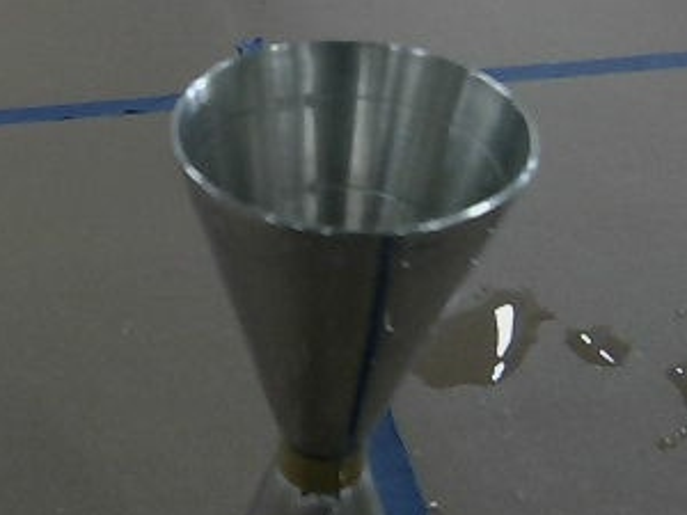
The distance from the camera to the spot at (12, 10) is 41.1 cm.
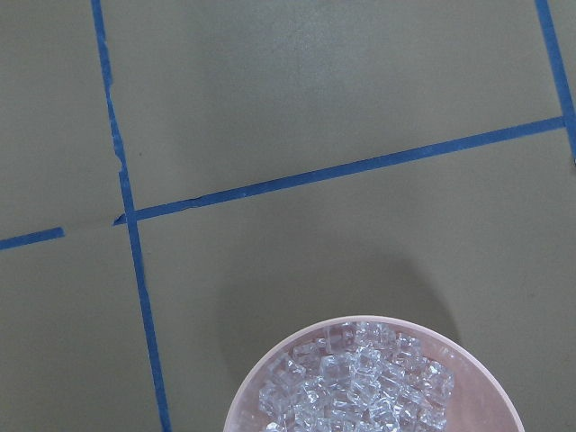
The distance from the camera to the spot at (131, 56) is 40.9 cm.
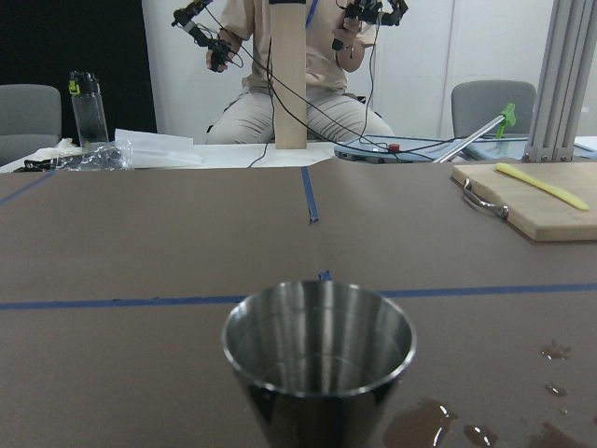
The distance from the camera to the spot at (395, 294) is 34.1 cm.
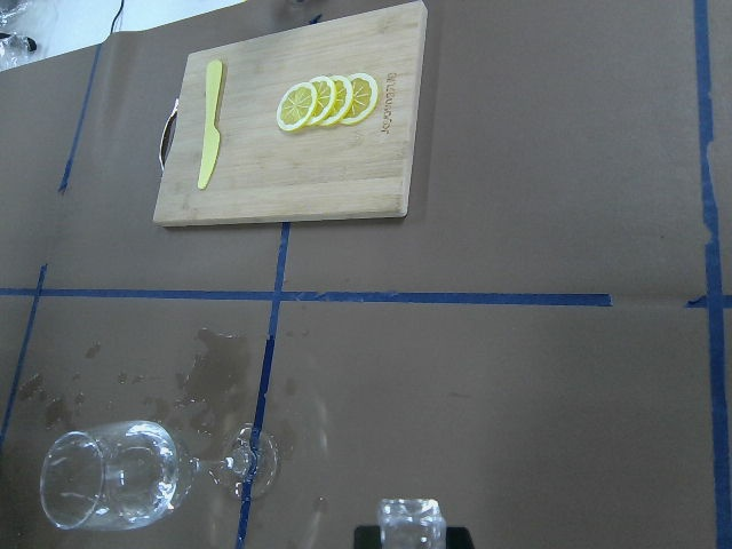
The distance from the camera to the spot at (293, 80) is 61.1 cm.
